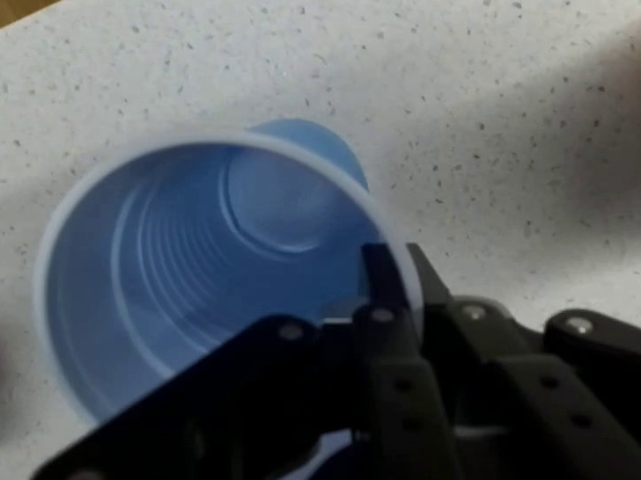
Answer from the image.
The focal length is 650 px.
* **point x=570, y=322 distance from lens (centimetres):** 12.5
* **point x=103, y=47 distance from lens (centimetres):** 27.5
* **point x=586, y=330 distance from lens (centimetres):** 12.2
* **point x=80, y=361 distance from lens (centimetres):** 16.6
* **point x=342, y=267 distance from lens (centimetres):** 24.4
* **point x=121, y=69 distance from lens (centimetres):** 27.9
